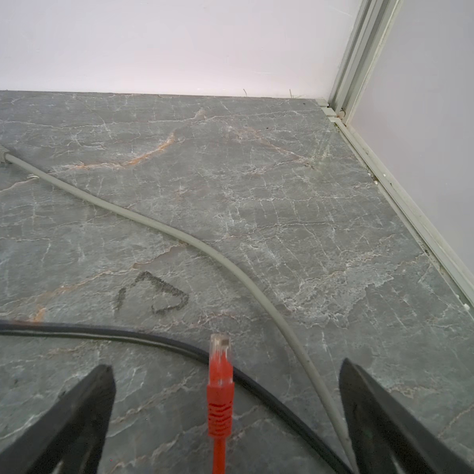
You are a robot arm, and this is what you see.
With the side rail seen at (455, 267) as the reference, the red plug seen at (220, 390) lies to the left in the picture.
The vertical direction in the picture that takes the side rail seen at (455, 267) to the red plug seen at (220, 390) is down.
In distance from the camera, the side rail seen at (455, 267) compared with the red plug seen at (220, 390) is farther.
